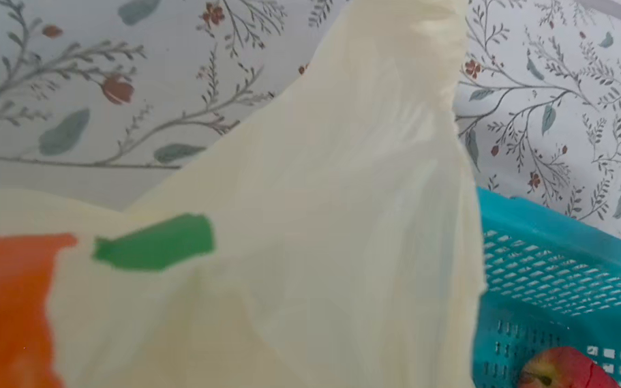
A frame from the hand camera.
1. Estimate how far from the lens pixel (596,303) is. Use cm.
30.7 centimetres
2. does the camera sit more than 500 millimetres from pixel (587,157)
no
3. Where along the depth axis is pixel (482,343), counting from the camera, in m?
0.323 metres
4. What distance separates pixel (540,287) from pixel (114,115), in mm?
289 millimetres
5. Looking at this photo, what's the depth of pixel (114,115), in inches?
11.4 inches
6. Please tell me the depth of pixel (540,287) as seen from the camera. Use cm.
29.9 centimetres
